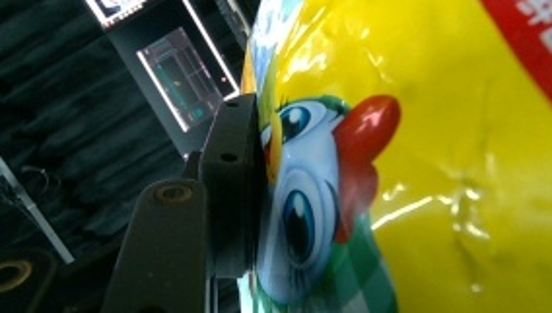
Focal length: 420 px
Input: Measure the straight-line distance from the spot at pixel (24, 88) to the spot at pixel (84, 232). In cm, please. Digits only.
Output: 82.6
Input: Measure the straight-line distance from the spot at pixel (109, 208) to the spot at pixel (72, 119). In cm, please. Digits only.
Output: 51.7
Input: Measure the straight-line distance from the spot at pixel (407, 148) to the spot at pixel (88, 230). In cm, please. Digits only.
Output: 253.3
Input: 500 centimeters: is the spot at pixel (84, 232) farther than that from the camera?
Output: no
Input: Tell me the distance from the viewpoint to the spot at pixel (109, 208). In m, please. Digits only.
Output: 2.330
